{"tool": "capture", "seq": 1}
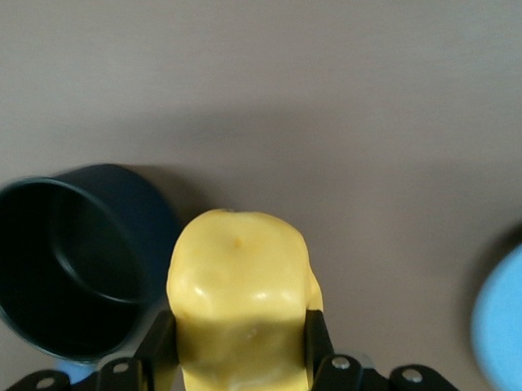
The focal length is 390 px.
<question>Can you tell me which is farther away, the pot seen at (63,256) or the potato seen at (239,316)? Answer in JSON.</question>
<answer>{"value": "pot"}</answer>
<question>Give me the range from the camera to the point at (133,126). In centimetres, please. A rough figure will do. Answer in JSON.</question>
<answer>{"value_cm": 37}</answer>
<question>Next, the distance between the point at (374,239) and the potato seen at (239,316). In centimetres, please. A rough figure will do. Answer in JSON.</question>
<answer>{"value_cm": 22}</answer>
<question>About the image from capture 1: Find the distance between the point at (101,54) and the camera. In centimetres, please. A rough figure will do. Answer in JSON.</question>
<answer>{"value_cm": 35}</answer>
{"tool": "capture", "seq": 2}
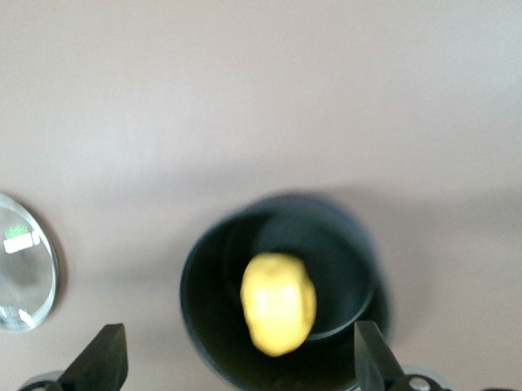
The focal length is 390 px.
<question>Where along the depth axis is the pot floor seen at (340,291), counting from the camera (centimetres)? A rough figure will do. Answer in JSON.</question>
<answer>{"value_cm": 37}</answer>
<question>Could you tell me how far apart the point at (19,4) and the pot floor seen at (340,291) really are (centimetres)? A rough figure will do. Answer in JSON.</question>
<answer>{"value_cm": 44}</answer>
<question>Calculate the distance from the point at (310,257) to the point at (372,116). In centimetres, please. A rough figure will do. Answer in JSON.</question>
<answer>{"value_cm": 14}</answer>
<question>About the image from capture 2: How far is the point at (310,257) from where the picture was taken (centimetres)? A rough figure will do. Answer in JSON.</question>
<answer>{"value_cm": 37}</answer>
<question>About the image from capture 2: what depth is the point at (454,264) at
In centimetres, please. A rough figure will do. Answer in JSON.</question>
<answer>{"value_cm": 34}</answer>
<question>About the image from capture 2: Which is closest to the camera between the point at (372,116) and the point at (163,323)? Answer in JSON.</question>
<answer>{"value": "point at (372,116)"}</answer>
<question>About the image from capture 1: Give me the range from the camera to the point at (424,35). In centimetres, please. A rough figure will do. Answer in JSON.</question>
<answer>{"value_cm": 29}</answer>
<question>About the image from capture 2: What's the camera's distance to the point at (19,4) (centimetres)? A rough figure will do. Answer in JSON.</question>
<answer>{"value_cm": 40}</answer>
